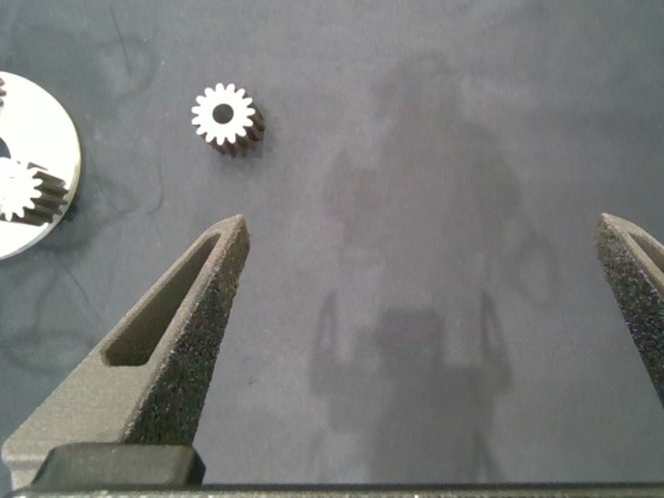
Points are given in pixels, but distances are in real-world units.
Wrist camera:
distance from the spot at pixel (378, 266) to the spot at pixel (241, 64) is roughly 0.180 m
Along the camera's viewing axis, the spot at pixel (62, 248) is 0.337 m out.
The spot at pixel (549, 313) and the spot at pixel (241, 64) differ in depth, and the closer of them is the spot at pixel (549, 313).
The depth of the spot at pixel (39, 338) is 0.331 m.
